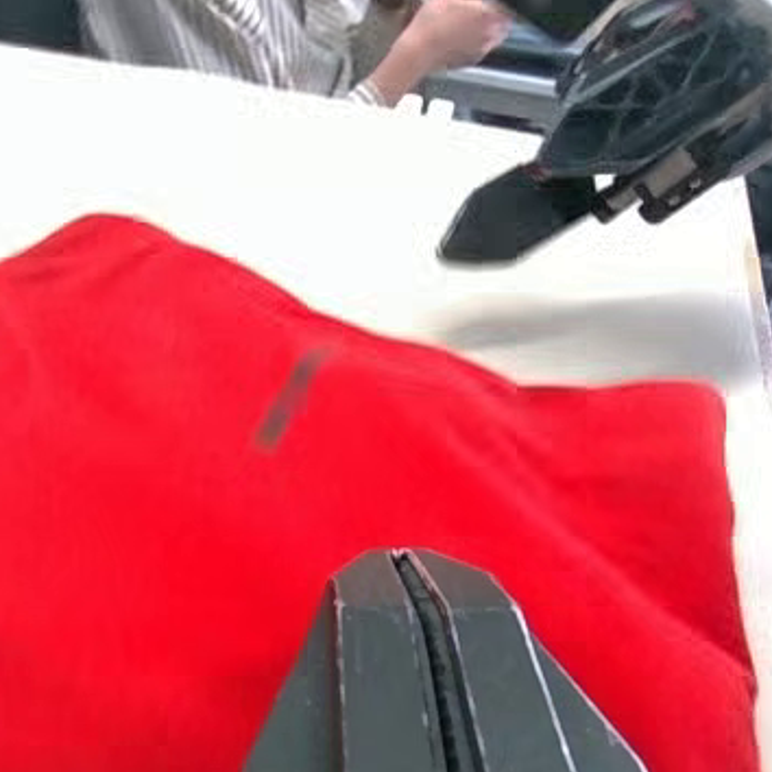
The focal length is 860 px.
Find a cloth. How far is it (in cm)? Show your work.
Position in the image: (260, 31)
Endpoints: (88, 41), (350, 41)
Size in pixels = 350 - 88 = 262 px
Real size ~ 31.1 cm
Distance = focal length * real size / size in pixels = 860 * 31.1 / 262 = 102.1 cm
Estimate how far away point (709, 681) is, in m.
0.138
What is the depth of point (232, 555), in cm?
14.9
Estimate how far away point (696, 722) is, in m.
0.131
